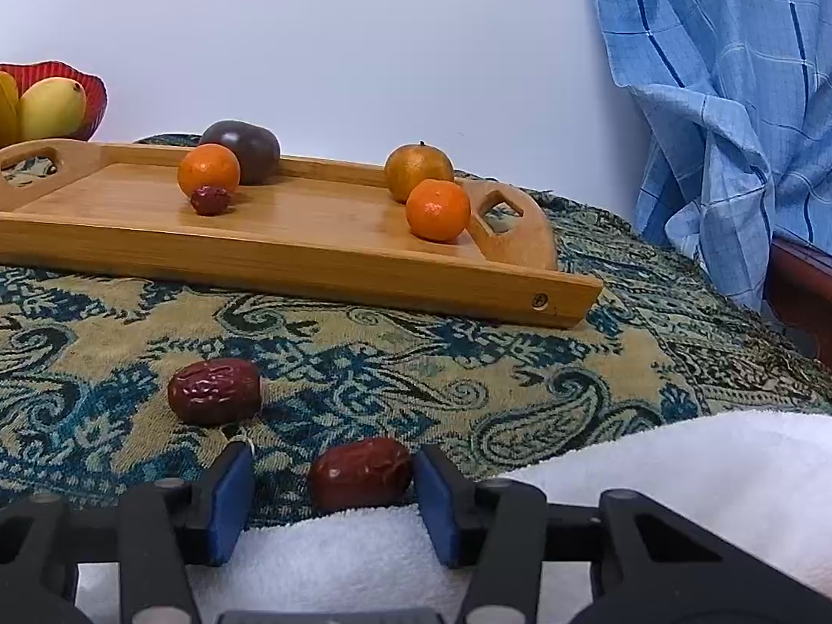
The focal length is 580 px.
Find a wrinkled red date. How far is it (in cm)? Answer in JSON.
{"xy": [212, 393], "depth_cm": 18.1}
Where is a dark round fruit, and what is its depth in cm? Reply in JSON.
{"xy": [254, 147], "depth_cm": 42.5}
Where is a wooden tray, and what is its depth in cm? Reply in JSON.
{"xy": [114, 205], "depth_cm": 35.5}
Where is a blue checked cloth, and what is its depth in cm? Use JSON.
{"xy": [745, 18], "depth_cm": 52.8}
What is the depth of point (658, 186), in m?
0.711
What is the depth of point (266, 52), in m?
0.731
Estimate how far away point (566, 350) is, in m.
0.252
